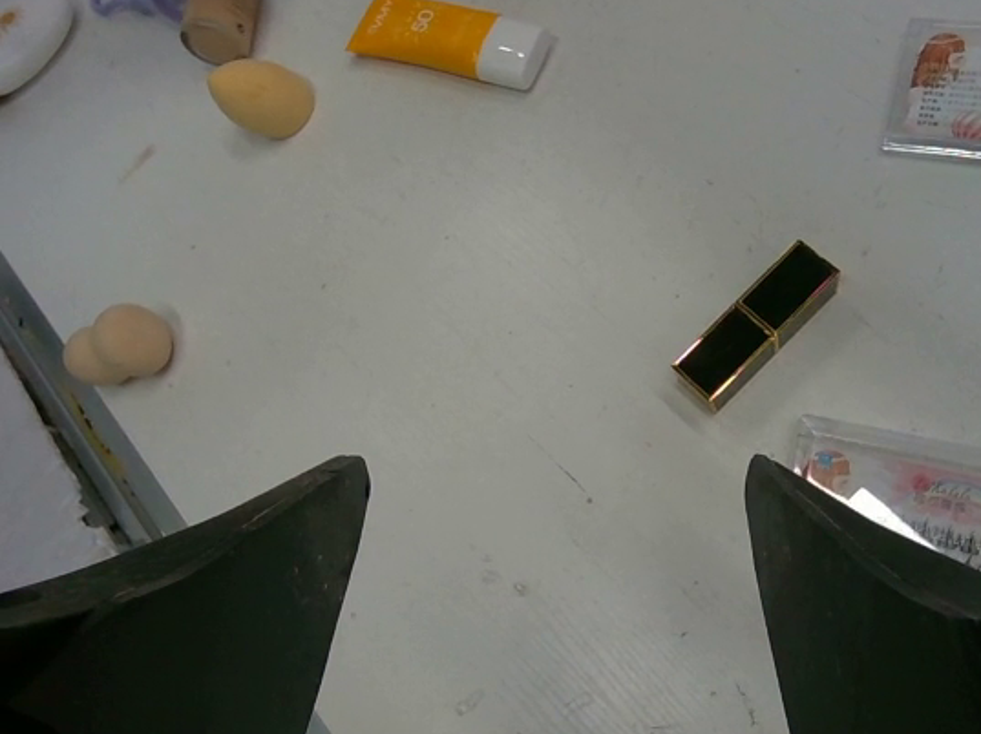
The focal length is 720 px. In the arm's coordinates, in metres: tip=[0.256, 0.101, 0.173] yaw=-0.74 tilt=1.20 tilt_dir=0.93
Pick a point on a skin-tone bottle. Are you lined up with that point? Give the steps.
Skin-tone bottle: at (221, 15)
Spot straight below the gripper: (663, 544)
Error right in the image ≈ -0.240 m
Error up in the image ≈ 0.294 m
Image right, in the arm's axes = (cos(yaw), sin(yaw)) = (cos(-0.74), sin(-0.74)) = (0.738, -0.674)
Image up, in the arm's axes = (-sin(yaw), cos(yaw)) = (0.674, 0.738)
Move = error right × image right + error up × image up = -0.240 × (0.738, -0.674) + 0.294 × (0.674, 0.738) = (0.021, 0.379) m
Goal = tip + move = (0.256, 0.101) + (0.021, 0.379) = (0.277, 0.480) m
Distance to move = √(0.021² + 0.379²) = 0.380 m
Lined up (within 0.02 m)? 0.380 ≥ 0.02, so no
